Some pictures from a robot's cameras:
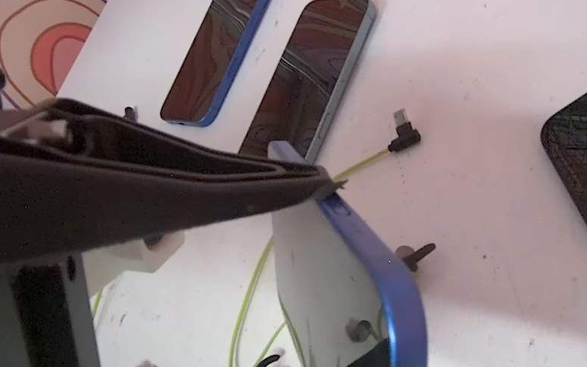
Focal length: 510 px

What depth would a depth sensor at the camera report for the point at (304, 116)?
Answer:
0.364m
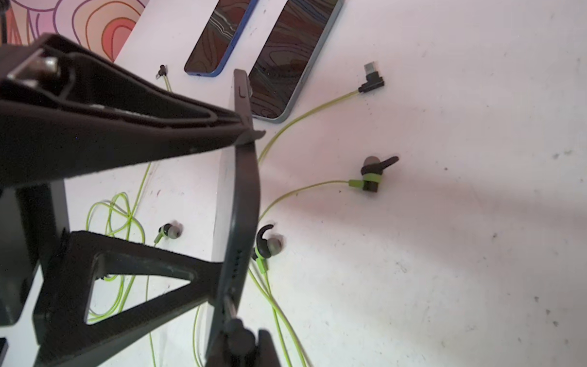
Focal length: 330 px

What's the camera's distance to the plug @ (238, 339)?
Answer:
0.088m
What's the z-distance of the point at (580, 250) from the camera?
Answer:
0.192m
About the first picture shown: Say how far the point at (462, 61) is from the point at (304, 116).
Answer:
0.115m
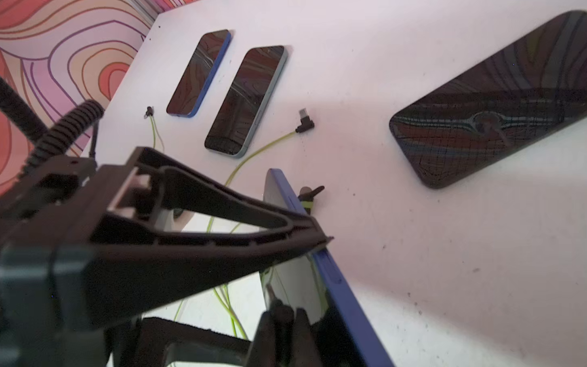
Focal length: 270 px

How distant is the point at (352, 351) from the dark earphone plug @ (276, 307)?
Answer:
0.028m
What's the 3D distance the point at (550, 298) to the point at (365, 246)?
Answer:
0.107m
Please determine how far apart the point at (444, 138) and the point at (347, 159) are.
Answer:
0.079m
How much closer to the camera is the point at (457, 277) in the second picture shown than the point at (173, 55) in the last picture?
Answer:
0.299m
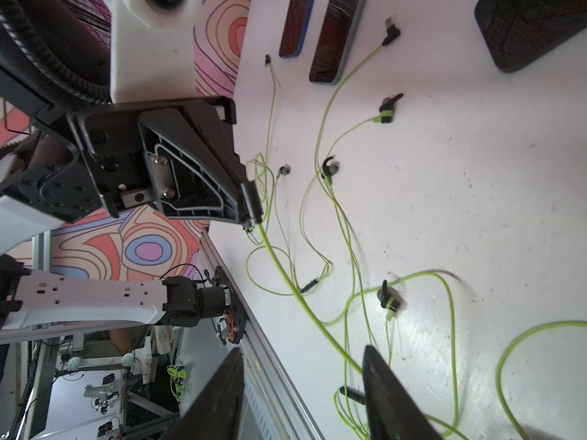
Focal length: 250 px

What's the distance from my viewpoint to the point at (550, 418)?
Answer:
0.149m
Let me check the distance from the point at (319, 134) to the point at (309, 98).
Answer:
0.070m
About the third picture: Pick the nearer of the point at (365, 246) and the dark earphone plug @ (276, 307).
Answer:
the dark earphone plug @ (276, 307)
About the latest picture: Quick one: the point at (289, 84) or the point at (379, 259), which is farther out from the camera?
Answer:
the point at (289, 84)
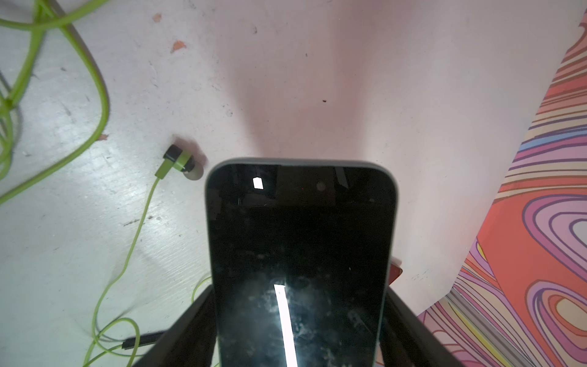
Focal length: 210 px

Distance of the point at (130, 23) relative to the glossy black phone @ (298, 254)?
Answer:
0.123m
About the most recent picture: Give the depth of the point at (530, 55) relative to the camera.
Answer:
0.225m
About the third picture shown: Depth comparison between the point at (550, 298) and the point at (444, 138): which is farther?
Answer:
the point at (444, 138)
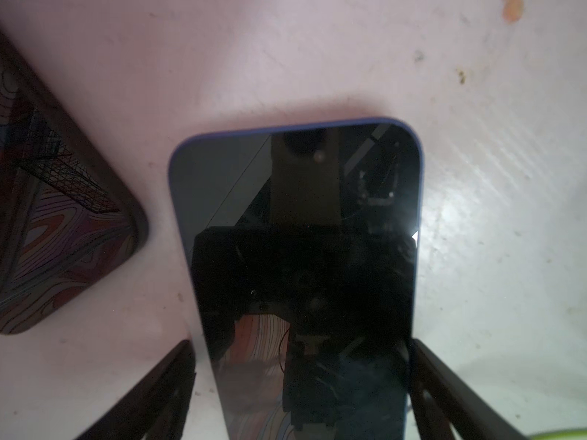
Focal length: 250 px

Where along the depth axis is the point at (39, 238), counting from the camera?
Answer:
0.079m
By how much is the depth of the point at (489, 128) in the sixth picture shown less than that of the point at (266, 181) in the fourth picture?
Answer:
0.420m
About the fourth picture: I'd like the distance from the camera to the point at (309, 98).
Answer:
0.393m
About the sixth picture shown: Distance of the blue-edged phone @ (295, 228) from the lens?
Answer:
0.077m
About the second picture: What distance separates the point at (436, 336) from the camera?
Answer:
0.202m
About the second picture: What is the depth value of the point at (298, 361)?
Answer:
0.227m
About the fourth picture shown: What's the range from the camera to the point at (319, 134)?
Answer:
0.363m
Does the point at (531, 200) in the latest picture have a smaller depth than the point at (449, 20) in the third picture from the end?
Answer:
yes
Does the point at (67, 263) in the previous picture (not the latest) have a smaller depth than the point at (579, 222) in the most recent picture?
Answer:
no
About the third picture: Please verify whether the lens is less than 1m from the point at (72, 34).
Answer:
yes
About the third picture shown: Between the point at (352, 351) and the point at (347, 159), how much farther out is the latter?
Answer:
0.177m
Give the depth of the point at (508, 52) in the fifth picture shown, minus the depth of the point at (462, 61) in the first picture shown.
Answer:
-0.094m
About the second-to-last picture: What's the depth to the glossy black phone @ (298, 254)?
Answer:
0.081m
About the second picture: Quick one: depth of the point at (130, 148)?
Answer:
0.089m
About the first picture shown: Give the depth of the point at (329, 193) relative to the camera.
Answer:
0.150m
